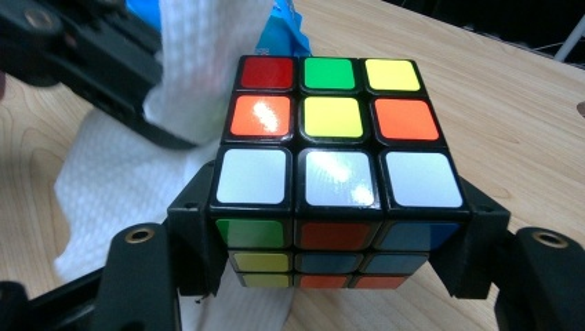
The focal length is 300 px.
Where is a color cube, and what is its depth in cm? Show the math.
Position in the image: (338, 203)
Edges: (215, 172), (455, 172)
Size in pixels = 455 - 215 = 240 px
True size ≈ 5.7 cm
Distance from the camera = focal length · true size / size in pixels = 300 · 5.7 / 240 = 7.1 cm
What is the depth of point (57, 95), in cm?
25.7
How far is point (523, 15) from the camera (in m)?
1.65
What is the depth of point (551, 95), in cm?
28.9
